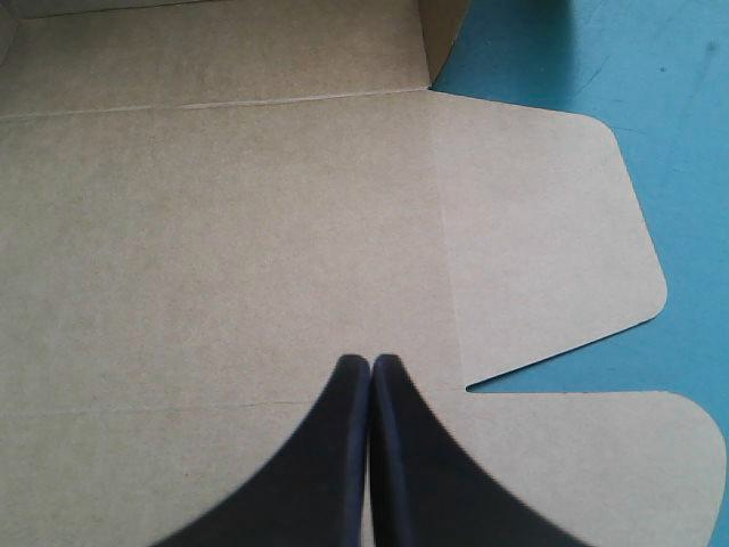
Find out if the surface at (584, 382) is farther than 100 millimetres from the camera
Reply YES or NO.
Answer: YES
Find out if the surface at (496, 128) is farther than 500 millimetres from the camera
Reply YES or NO.
Answer: NO
Find out if the surface at (460, 294) is farther than 100 millimetres from the camera
Reply YES or NO.
Answer: YES
Find out if the surface at (624, 478) is farther than 120 millimetres from the camera
Reply YES or NO.
Answer: YES
Find out if the surface at (630, 283) is farther than 590 millimetres from the camera
Reply YES or NO.
Answer: NO
